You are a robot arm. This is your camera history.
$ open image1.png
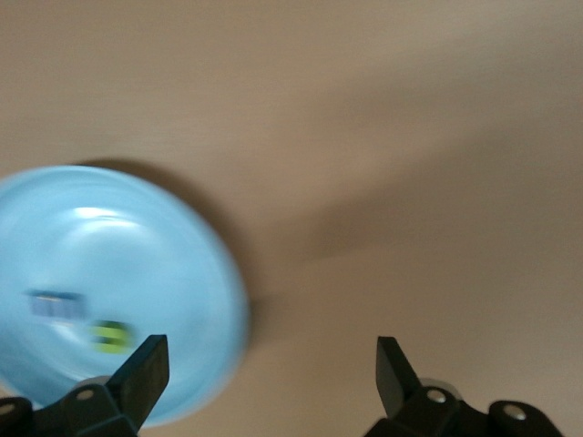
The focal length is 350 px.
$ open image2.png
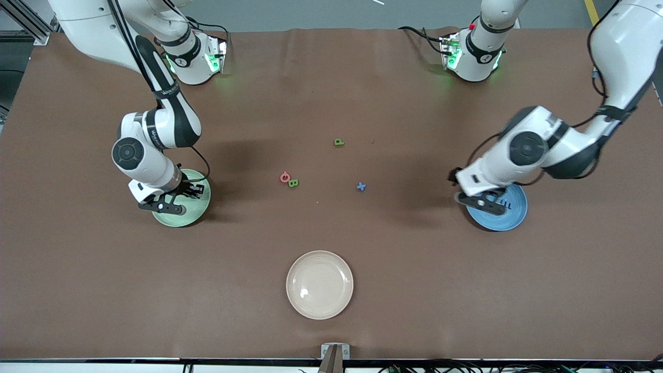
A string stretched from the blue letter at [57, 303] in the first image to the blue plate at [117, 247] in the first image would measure 2.6 inches.
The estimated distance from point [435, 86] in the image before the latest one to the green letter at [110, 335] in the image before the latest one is 11.3 inches.
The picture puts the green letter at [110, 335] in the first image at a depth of 10.3 inches.
